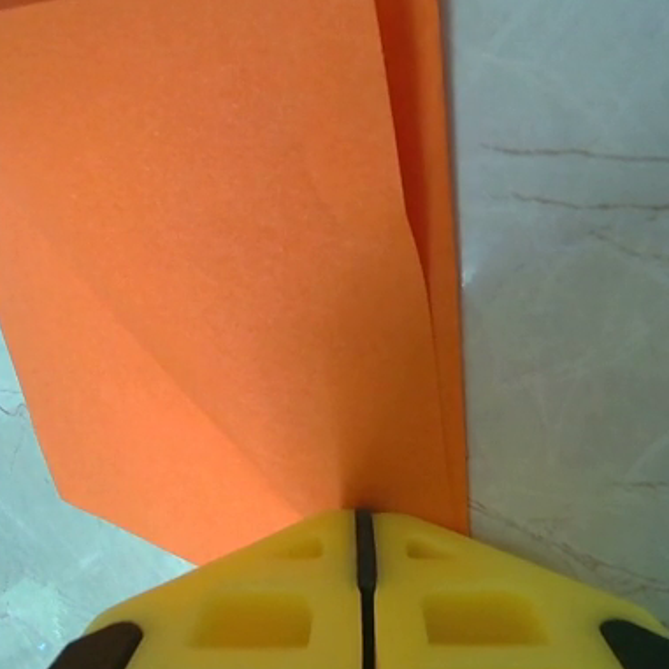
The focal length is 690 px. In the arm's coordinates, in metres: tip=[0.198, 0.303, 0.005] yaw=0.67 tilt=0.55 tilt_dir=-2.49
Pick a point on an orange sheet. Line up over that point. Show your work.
Orange sheet: at (169, 64)
Where the gripper would land: (373, 541)
Error right in the image ≈ -0.023 m
Error up in the image ≈ 0.061 m
Image right, in the arm's axes = (cos(yaw), sin(yaw)) = (cos(0.67), sin(0.67)) = (0.784, 0.621)
Image up, in the arm's axes = (-sin(yaw), cos(yaw)) = (-0.621, 0.784)
Move = error right * image right + error up * image up = -0.023 * (0.784, 0.621) + 0.061 * (-0.621, 0.784) = (-0.056, 0.034) m
Goal = tip + move = (0.198, 0.303) + (-0.056, 0.034) = (0.142, 0.337) m
Length of the move = sqrt((-0.056)^2 + 0.034^2) = 0.066 m
Lined up already (within 0.02 m)? 0.066 >= 0.02, so no
